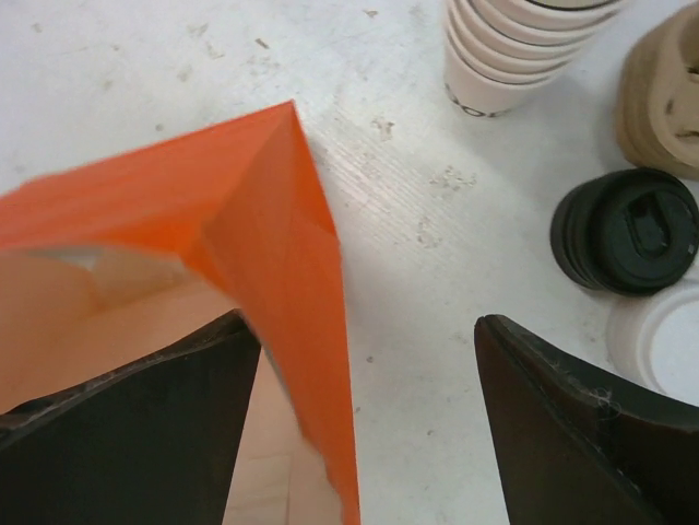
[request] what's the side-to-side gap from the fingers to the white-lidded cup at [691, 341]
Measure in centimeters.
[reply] Approximately 21.7 cm right.
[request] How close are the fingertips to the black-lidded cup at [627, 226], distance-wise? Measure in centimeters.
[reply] The black-lidded cup at [627, 226] is 23.9 cm away.
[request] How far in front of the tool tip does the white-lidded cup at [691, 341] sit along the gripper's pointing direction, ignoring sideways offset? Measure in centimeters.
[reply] Estimated 8.0 cm.
